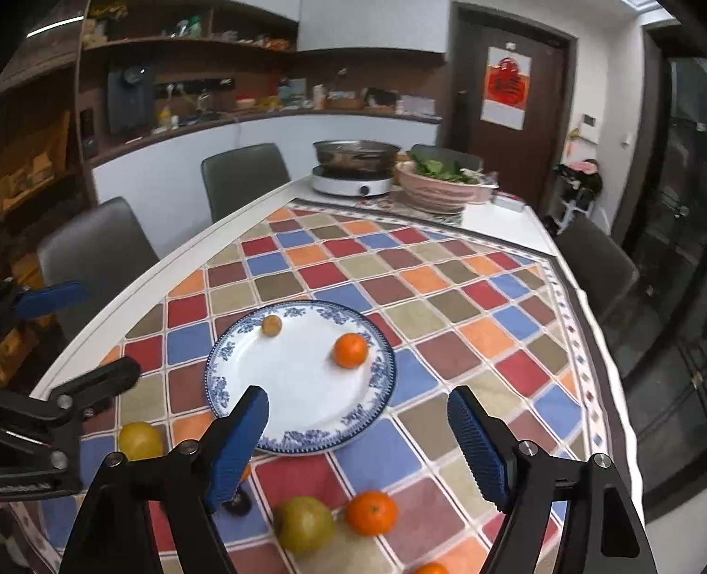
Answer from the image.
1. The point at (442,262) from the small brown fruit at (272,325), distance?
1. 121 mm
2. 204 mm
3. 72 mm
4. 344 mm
4
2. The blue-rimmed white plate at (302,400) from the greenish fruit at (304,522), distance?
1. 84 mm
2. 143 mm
2
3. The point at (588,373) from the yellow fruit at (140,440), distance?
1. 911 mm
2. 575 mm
2
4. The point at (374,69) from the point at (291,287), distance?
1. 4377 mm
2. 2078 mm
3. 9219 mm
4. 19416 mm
2
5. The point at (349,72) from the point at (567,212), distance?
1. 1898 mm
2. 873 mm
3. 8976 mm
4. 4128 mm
1
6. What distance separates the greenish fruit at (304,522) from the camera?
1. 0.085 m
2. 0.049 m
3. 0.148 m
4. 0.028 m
3
